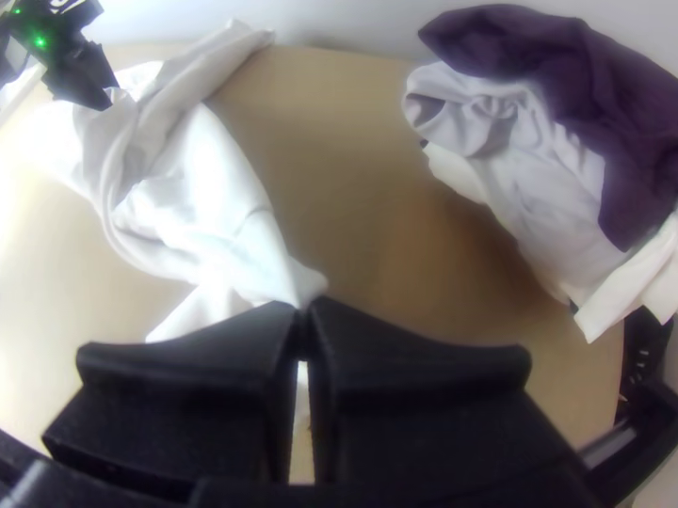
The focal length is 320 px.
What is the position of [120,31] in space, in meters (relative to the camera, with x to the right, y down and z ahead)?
(-0.567, -0.573, 0.548)

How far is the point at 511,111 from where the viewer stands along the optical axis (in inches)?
8.49

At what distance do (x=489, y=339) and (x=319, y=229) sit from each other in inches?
7.41

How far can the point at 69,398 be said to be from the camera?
0.218 m

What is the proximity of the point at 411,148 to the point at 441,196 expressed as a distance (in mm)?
68

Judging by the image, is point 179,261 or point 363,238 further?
point 363,238

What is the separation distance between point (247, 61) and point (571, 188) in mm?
463

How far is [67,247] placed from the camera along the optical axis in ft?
0.938

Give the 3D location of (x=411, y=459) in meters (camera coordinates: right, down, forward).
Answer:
(0.009, 0.026, 0.034)

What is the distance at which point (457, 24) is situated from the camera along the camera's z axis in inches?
6.94

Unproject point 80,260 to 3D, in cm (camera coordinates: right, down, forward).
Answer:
(-29.0, 1.7, 28.1)

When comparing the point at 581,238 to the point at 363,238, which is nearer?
the point at 581,238

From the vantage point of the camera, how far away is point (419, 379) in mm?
40

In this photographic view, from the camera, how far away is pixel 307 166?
1.091 feet

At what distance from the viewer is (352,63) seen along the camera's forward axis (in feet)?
1.357

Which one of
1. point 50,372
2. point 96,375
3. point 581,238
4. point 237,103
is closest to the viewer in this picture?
point 96,375

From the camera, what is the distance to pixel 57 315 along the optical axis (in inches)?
9.94

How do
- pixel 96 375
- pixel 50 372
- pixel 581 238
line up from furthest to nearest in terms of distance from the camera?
1. pixel 50 372
2. pixel 581 238
3. pixel 96 375

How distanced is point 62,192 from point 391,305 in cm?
44.1

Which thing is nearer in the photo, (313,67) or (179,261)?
(179,261)

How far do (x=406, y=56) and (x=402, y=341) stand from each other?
0.600 metres

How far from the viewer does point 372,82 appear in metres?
0.394

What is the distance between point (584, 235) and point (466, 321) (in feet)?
0.420
